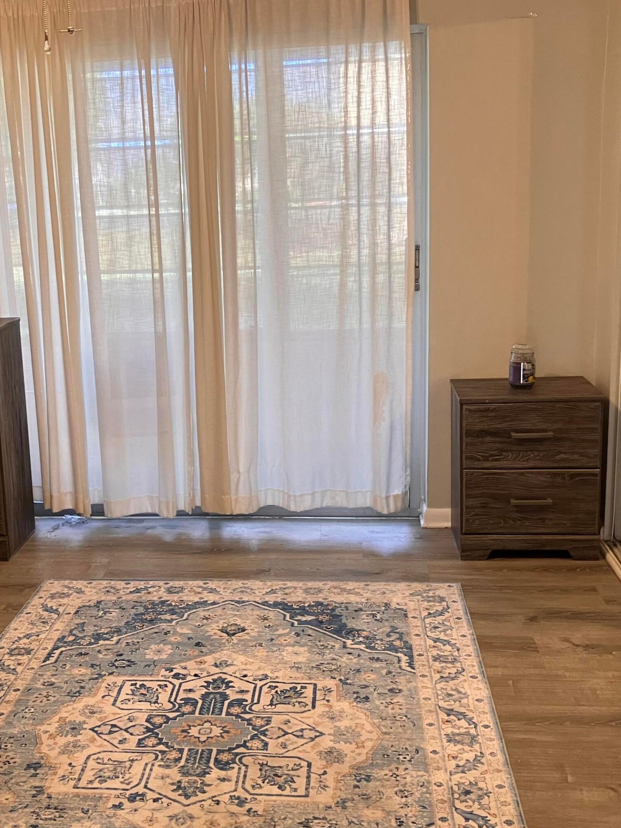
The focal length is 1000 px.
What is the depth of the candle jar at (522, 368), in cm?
385.5
